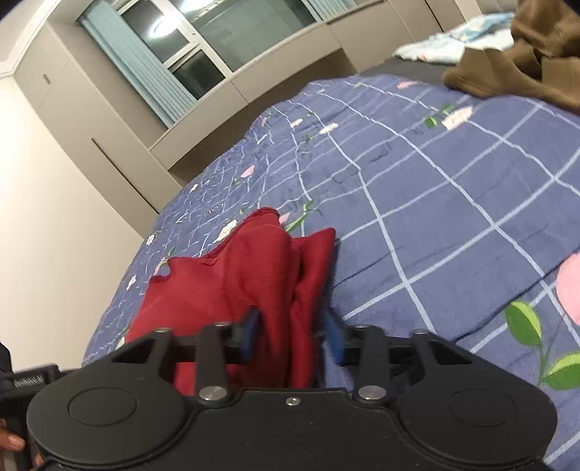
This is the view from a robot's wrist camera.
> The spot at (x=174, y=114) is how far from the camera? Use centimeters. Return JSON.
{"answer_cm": 172.3}
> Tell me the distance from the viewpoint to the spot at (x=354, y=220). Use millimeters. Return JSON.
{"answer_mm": 214}
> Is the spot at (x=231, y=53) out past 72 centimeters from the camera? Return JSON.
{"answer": true}
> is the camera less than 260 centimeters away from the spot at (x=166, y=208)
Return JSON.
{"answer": true}
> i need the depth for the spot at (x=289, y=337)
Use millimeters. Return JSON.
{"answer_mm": 132}
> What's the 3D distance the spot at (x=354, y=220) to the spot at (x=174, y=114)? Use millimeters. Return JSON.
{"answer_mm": 2046}
